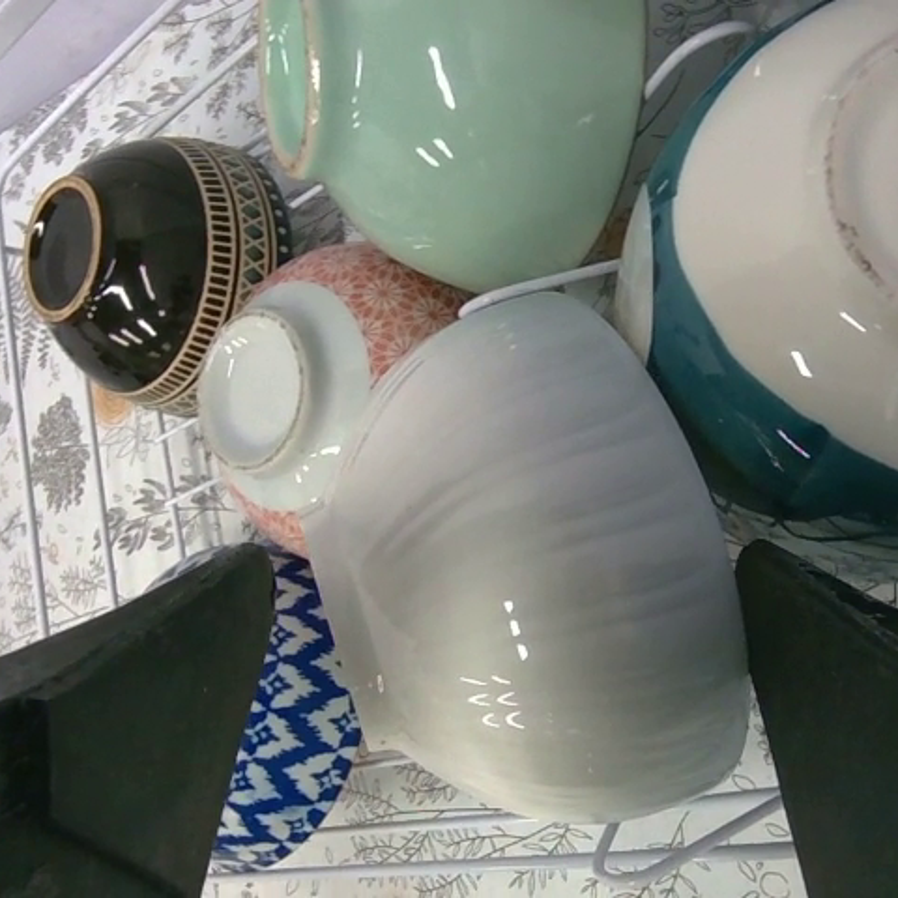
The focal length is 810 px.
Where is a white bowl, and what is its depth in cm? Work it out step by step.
Location: (519, 543)
Edges: (454, 326), (594, 820)
Size in pixels = sqrt((594 - 454)^2 + (820 - 326)^2) = 513 px
Actual size: about 9.5 cm
Distance from the camera = focal length * actual size / size in pixels = 810 * 9.5 / 513 = 15.0 cm
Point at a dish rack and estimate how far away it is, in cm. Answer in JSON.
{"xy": [754, 803], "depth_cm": 23.7}
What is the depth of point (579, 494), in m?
0.14
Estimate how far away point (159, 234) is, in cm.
27.7
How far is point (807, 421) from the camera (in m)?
0.13
